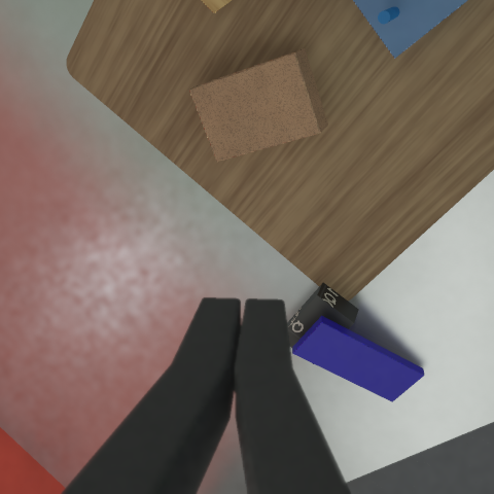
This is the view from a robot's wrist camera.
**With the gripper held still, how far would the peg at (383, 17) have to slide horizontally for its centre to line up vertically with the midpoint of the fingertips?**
5.2 cm

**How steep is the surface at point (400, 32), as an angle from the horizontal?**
0 degrees

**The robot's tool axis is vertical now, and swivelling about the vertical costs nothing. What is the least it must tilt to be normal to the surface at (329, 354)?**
16 degrees

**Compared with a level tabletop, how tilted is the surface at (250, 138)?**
0 degrees

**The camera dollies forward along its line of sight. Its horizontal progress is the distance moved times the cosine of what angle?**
57 degrees

